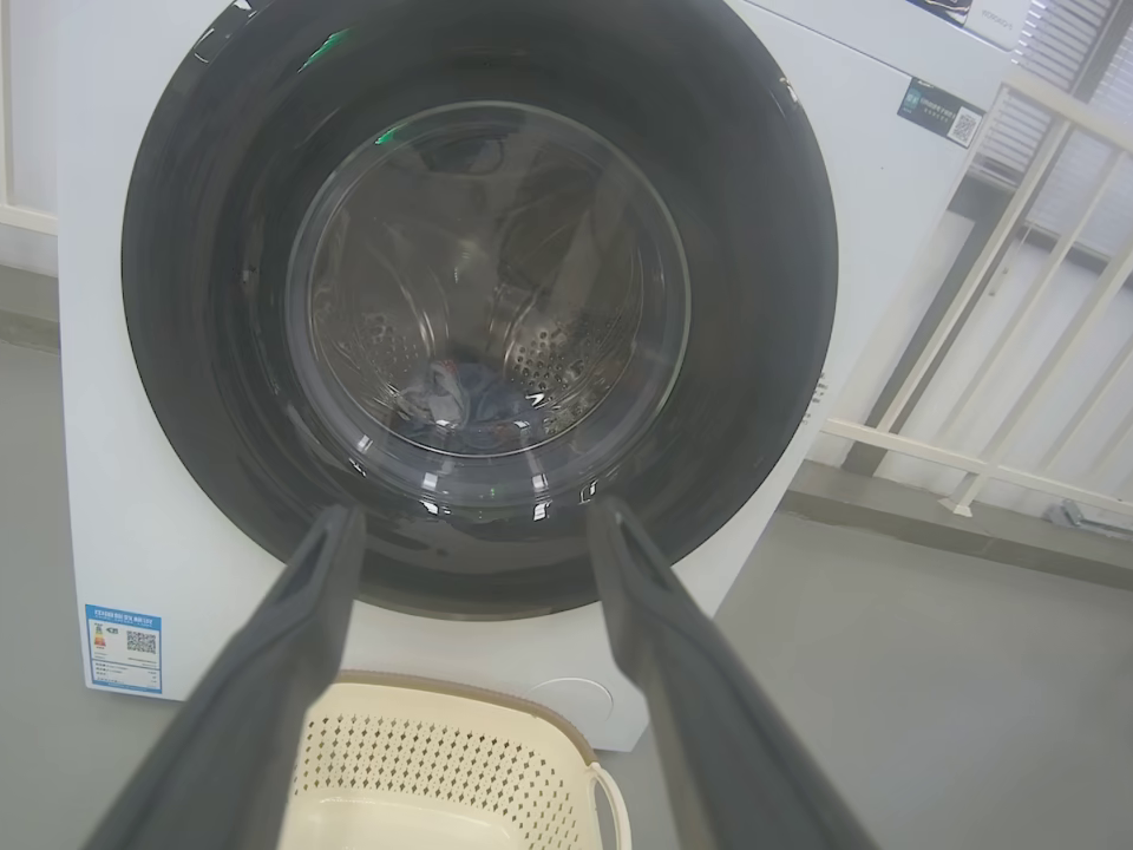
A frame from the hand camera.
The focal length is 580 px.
<question>Grasp planning: width of the blue label sticker @ (122, 629) (inches)?</question>
<answer>2.7 in</answer>
<question>Which object, the basket or the white railing @ (988, 464), has more distance to the camera?</question>
<answer>the white railing</answer>
